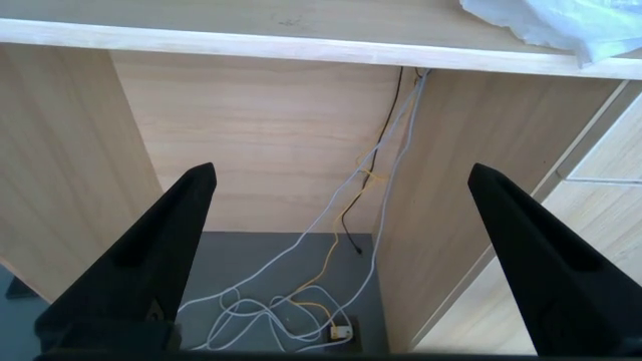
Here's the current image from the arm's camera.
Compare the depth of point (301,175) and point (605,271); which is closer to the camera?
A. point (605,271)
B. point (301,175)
A
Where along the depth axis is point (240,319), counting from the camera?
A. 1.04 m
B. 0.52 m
A
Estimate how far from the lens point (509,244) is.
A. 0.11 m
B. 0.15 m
A
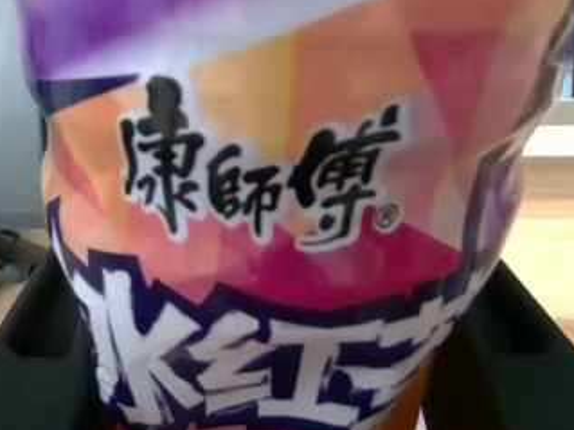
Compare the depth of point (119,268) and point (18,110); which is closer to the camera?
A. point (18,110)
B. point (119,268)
B
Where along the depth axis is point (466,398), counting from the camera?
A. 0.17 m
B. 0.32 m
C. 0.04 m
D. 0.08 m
D
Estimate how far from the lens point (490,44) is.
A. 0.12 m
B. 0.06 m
B
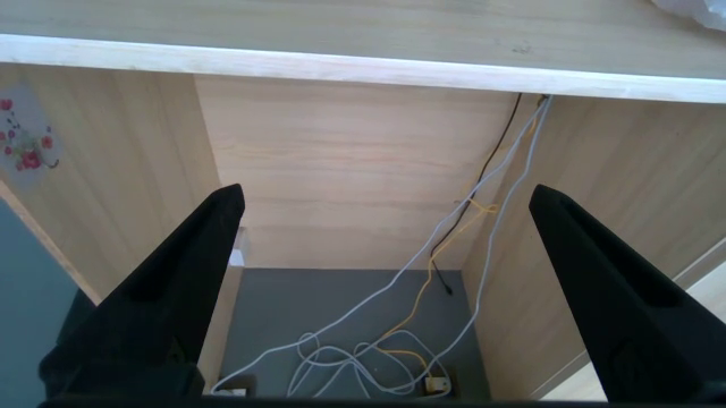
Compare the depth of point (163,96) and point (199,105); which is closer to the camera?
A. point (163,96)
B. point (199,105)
A
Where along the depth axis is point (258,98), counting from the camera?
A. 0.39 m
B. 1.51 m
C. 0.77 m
C
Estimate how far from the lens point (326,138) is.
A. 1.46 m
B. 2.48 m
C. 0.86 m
C
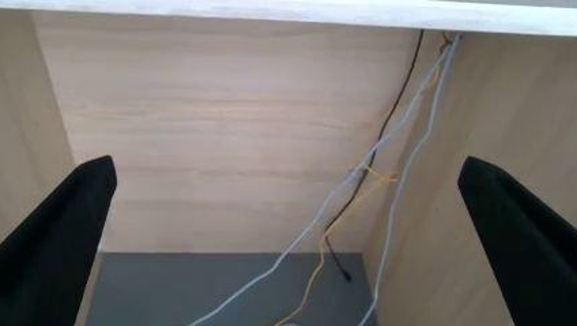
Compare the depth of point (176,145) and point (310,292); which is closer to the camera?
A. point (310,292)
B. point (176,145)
B
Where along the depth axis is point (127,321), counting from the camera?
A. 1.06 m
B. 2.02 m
A
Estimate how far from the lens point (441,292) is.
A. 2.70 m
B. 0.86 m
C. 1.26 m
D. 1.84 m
B
